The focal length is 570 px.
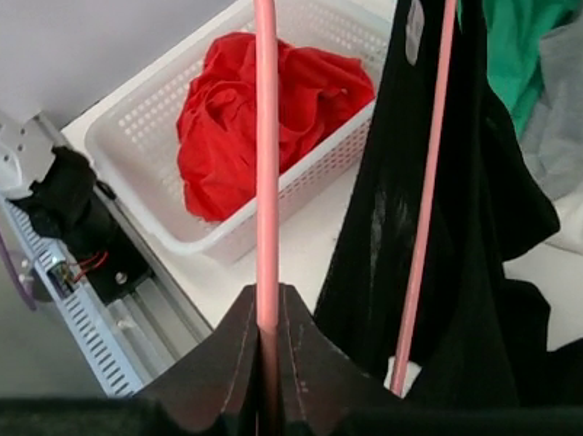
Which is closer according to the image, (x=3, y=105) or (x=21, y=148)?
(x=21, y=148)

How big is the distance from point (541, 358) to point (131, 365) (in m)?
0.402

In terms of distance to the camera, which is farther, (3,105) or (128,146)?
(3,105)

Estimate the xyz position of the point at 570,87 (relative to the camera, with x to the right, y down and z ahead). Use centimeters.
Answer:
(26.8, -12.5, 55.2)

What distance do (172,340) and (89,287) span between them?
5.40 inches

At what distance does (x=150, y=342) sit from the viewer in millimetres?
609

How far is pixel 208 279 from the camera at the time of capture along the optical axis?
641mm

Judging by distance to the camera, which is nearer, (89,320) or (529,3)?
(529,3)

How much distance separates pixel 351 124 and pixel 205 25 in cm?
44.9

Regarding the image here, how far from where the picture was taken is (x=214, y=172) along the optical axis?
63.3 cm

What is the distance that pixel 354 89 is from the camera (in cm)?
65.5

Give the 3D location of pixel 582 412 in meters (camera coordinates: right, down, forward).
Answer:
(0.017, 0.011, 0.034)

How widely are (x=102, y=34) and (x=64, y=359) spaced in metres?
0.515

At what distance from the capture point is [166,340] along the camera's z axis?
0.606 m

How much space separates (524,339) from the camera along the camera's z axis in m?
0.495

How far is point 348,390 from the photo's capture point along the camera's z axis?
7.9cm

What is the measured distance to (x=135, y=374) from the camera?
1.942 feet
